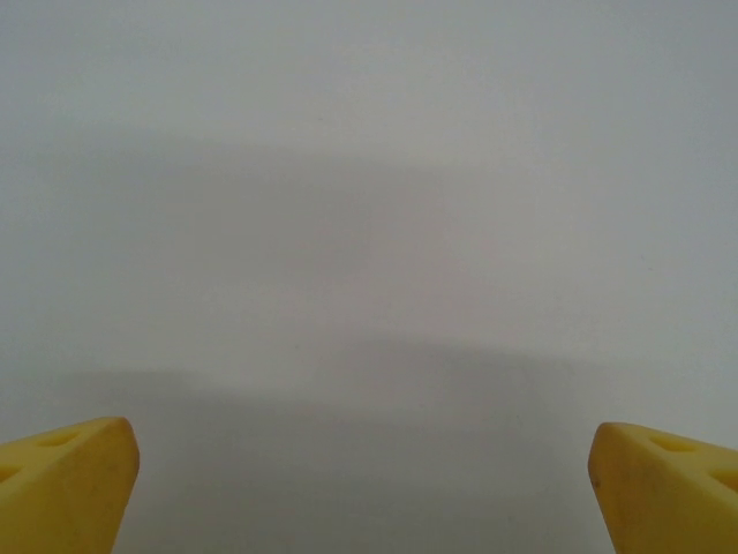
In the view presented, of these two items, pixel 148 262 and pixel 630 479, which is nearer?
pixel 630 479

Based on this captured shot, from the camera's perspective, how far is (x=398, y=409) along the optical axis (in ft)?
0.436

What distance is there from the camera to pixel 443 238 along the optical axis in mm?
169

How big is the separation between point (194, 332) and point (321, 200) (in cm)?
6.9

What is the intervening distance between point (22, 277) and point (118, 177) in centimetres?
5.0

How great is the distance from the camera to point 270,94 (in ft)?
0.686

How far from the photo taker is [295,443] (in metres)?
0.126

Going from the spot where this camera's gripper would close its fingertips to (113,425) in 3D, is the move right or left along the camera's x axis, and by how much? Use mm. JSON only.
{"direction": "left", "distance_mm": 50}

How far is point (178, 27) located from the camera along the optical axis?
0.235 metres

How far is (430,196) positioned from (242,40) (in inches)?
5.37

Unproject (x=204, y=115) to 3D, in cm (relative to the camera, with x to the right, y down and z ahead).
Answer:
(-7.0, -7.1, 19.8)

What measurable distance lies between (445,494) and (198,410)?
0.073 metres

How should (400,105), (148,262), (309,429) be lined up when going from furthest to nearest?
(400,105) > (148,262) > (309,429)

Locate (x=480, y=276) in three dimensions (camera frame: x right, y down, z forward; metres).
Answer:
(0.041, 0.000, 0.161)

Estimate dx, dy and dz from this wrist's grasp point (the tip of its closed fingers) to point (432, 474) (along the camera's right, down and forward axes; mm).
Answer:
(17, 20, 31)

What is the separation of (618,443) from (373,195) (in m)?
0.122

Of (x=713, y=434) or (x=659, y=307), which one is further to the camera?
(x=659, y=307)

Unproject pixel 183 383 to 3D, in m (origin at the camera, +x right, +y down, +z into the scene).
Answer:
(-0.053, 0.031, 0.133)

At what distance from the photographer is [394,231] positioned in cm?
16.9

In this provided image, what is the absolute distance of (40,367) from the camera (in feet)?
0.435

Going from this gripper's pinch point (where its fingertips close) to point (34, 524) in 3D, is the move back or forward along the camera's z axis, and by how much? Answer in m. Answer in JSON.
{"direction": "back", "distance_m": 0.027}

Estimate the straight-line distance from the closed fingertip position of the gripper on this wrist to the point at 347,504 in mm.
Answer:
36

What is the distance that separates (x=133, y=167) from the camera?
17.8cm

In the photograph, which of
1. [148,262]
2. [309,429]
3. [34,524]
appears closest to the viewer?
[34,524]

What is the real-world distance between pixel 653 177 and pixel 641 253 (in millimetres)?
47

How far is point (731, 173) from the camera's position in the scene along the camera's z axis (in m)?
0.201

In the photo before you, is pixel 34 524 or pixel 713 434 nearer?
pixel 34 524
